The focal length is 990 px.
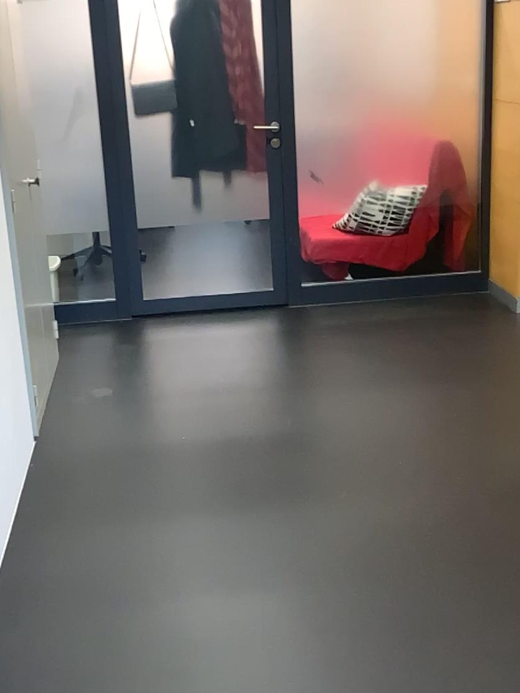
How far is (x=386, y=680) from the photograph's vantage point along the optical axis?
2.43 m

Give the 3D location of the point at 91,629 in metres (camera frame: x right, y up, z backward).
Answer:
(-0.45, -0.76, -2.68)

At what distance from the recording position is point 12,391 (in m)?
3.65

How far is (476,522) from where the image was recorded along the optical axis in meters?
3.16

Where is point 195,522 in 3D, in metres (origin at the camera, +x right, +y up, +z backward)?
(-0.21, -0.57, -3.24)

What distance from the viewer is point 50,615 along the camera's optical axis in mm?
2750

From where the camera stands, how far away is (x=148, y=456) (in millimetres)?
3750

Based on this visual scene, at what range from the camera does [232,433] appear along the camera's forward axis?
3931mm

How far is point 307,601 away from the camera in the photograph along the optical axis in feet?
9.12

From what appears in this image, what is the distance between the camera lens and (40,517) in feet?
10.9

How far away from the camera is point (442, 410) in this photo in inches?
160

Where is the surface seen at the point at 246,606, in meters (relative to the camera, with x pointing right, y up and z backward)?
(-0.04, -0.71, -2.77)
